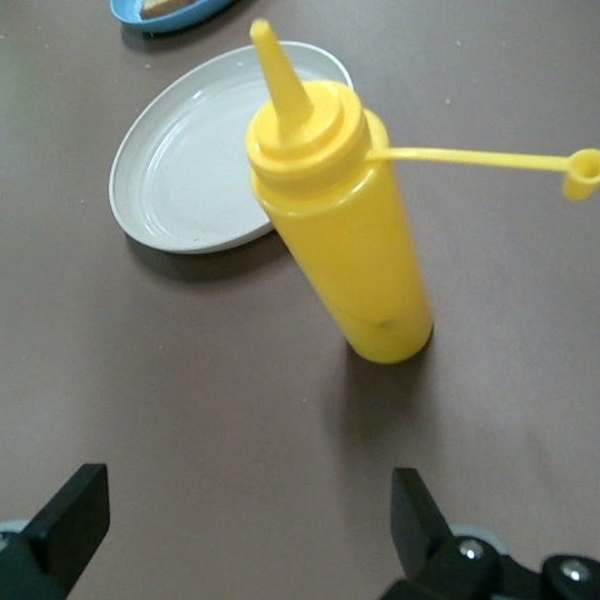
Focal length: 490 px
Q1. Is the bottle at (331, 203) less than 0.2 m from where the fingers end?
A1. Yes

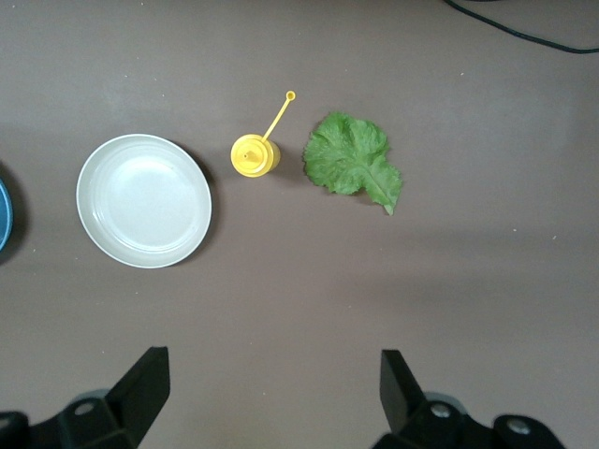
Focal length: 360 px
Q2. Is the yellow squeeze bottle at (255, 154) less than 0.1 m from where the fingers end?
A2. No

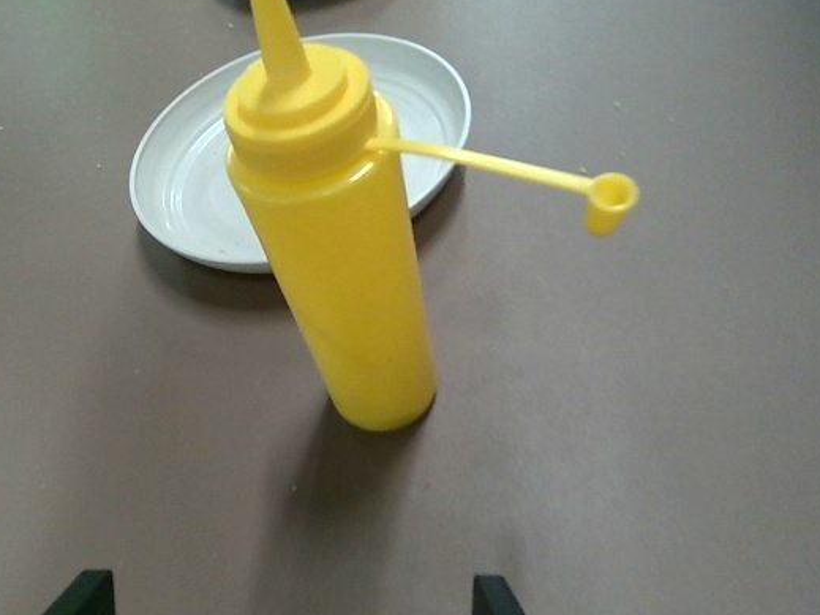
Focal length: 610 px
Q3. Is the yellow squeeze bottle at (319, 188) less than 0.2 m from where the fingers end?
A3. Yes

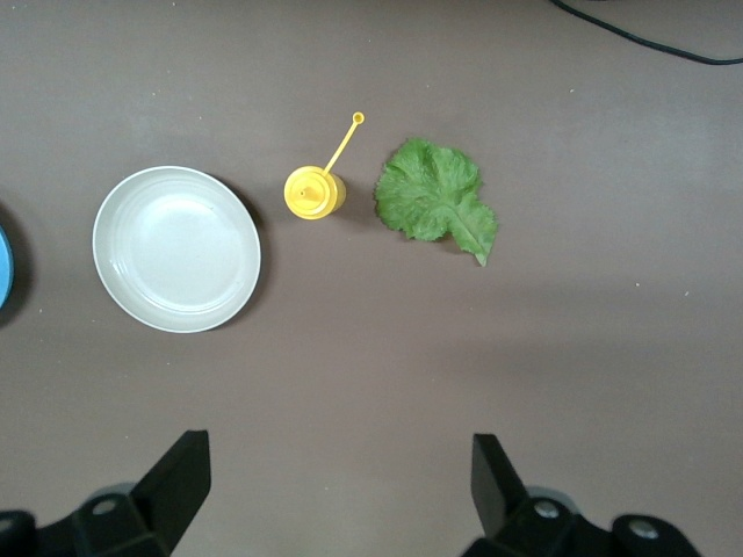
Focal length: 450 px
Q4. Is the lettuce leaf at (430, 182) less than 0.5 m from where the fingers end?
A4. Yes

